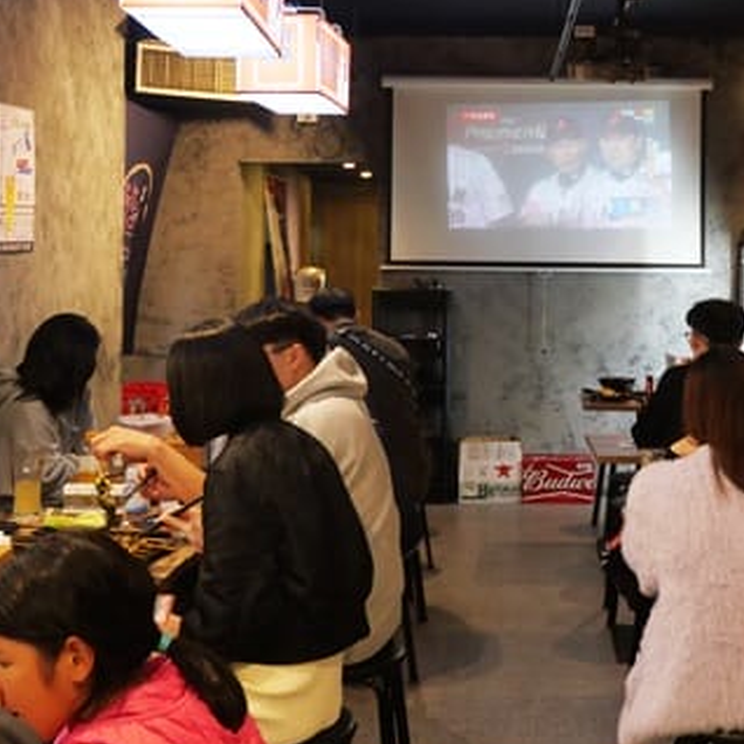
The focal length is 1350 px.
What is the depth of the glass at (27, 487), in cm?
312.0
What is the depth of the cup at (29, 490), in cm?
312.0
